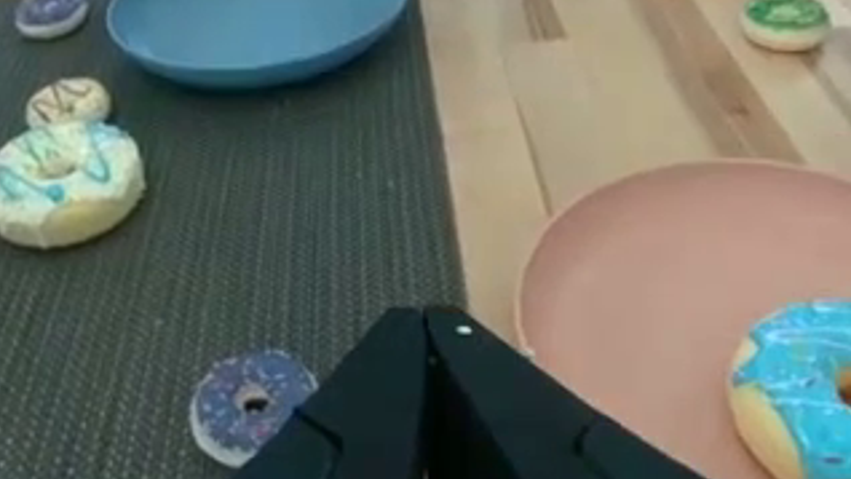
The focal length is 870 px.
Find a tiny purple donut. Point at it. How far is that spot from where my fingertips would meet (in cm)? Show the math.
Where the fingertips would meet: pixel (429, 351), depth ≈ 11.0 cm
Tiny purple donut: pixel (255, 386), depth ≈ 33.4 cm
Forward = object depth - fingertip depth = 33.4 - 11.0 = 22.4 cm
Right of the fingertips ≈ -4.6 cm
Down from the fingertips ≈ 5.3 cm
Distance = √(forward² + right² + down²) = √(22.4² + (-4.6)² + 5.3²) = 23.5 cm
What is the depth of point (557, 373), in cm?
33.0
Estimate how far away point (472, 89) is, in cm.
52.1
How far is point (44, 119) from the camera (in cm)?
50.2
